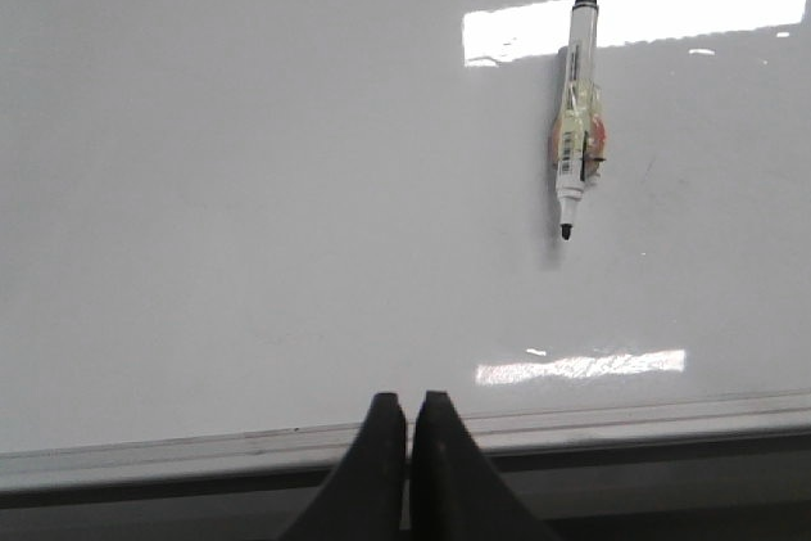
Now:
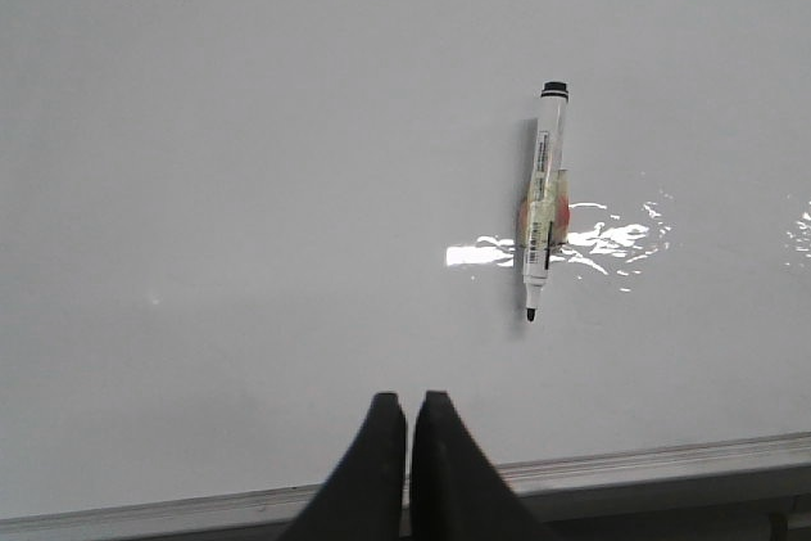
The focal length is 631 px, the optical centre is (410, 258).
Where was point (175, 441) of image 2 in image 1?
[167, 371]
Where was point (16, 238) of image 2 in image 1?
[29, 158]
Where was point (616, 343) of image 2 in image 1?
[663, 275]
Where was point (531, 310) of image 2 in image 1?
[567, 226]
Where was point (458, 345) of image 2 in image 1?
[485, 273]
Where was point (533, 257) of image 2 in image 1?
[567, 167]
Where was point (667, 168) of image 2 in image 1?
[707, 96]
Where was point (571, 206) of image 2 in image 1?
[606, 129]
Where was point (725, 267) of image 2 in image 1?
[780, 196]
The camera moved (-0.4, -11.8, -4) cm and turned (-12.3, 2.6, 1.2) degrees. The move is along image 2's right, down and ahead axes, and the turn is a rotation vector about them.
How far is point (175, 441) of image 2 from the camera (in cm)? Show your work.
Same point in image 1: (167, 371)
Lens distortion: small
Without the rotation = (167, 371) rotated by (12.3, -2.6, -1.2) degrees = (139, 241)
Disparity in y = 241 − 441 = -200 px
Pixels from centre = 241 − 258 = -17 px
Depth = (focal length × move down − pixels from centre × move ahead) / disparity = (631 × (-11.8) − (-17) × (-4)) / (-200) = (-7445.8 − 68) / (-200) = -7513.8 / (-200) = 37.6 cm
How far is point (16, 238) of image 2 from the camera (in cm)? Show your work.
Same point in image 1: (29, 158)
Lens distortion: small
Without the rotation = (29, 158) rotated by (12.3, -2.6, -1.2) degrees = (-40, 16)
Disparity in y = 16 − 238 = -222 px
Pixels from centre = 16 − 258 = -242 px
Depth = (focal length × move down − pixels from centre × move ahead) / disparity = (631 × (-11.8) − (-242) × (-4)) / (-222) = (-7445.8 − 968) / (-222) = -8413.8 / (-222) = 37.9 cm
